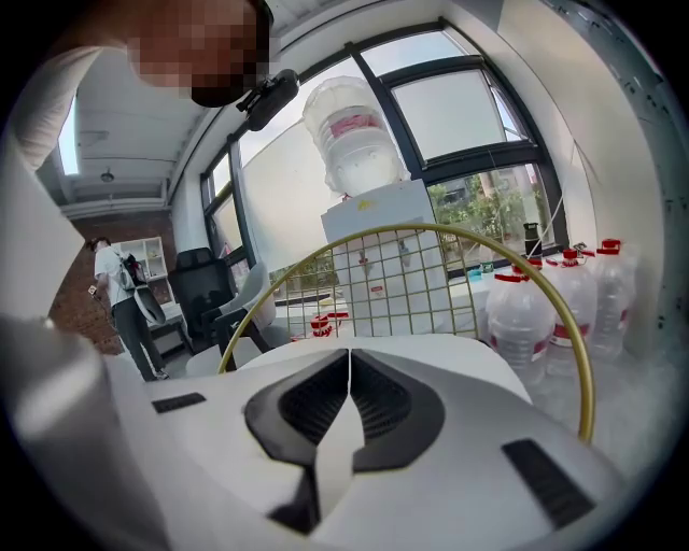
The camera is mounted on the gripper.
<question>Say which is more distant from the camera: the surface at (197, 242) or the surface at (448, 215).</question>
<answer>surface at (197, 242)</answer>
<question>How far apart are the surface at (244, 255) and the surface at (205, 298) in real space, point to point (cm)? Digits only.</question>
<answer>69.8</answer>
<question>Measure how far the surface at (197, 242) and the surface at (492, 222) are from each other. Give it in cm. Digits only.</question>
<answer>311.4</answer>
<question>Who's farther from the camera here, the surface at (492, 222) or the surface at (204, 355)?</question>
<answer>surface at (492, 222)</answer>
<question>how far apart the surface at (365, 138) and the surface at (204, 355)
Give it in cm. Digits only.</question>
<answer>110.6</answer>
